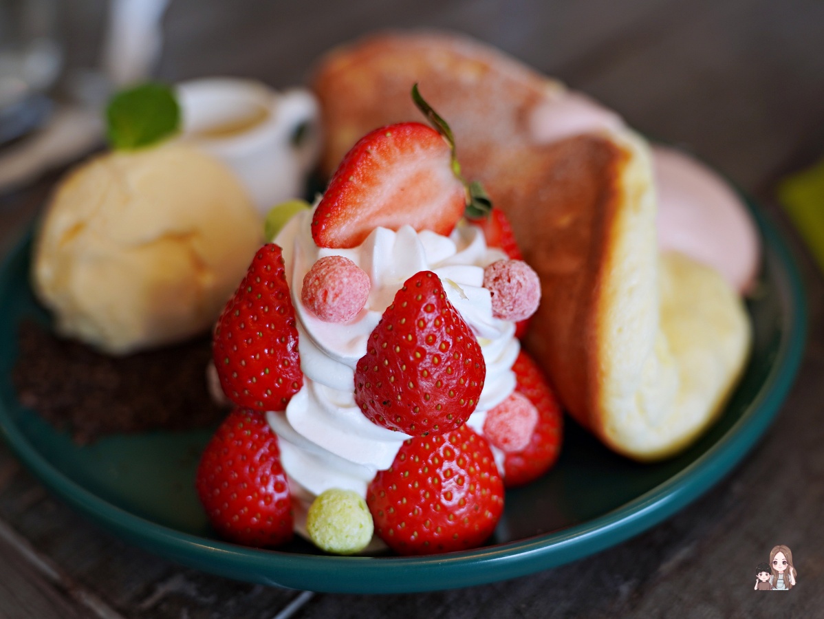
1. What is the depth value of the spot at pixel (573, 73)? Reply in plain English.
Roughly 47.4 cm.
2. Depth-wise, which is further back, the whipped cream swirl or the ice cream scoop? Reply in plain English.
Looks like the ice cream scoop.
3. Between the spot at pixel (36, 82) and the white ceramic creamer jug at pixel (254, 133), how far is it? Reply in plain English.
Roughly 16.0 cm.
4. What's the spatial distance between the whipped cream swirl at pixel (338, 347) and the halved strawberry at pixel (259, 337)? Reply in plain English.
It comes to 1.7 cm.
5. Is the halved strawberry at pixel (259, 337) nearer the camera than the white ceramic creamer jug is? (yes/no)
yes
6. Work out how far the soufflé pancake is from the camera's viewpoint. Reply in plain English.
29.5 cm from the camera.
